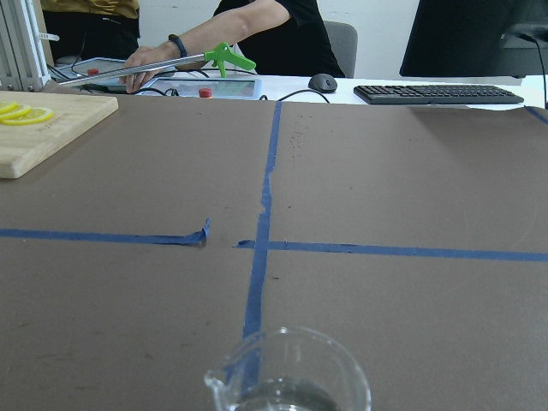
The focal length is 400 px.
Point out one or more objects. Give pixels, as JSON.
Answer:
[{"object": "glass cup", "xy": [287, 381]}]

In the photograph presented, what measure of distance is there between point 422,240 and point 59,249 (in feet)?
0.894

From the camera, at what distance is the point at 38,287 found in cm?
25.0

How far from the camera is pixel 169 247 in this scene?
0.292 metres

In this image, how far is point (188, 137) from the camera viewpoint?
0.489 m

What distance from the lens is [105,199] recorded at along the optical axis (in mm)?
350

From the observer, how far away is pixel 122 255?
28.1cm

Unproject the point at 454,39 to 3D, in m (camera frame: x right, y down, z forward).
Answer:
(0.302, -0.277, 0.666)

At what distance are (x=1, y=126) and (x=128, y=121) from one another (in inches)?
5.66

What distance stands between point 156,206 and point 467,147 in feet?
1.260

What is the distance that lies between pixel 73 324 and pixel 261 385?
0.114m

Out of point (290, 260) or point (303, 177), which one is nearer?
point (290, 260)

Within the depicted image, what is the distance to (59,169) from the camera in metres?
0.396

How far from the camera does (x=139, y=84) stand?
3.192 ft

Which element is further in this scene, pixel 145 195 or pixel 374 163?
pixel 374 163

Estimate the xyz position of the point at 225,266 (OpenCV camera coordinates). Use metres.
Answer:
(-0.034, 0.043, 0.275)

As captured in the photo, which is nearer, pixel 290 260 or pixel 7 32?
pixel 290 260

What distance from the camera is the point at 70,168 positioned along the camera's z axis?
0.401 metres
